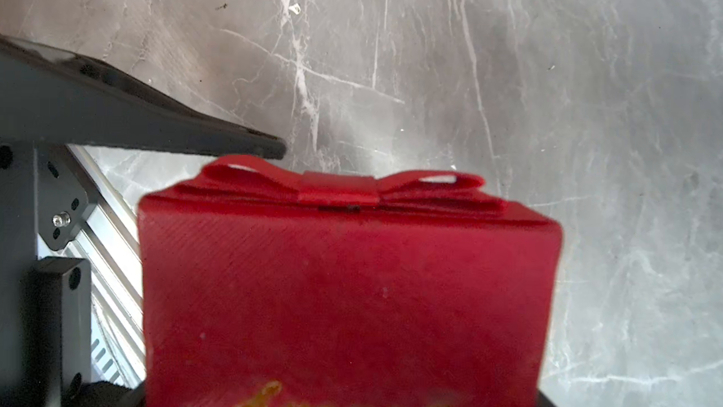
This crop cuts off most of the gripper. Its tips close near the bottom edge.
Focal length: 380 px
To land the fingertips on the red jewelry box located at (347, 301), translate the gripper 0.2 cm right, 3.4 cm up and 0.7 cm back.
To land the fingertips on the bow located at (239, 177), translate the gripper 2.0 cm left, 5.3 cm up and 0.6 cm forward.
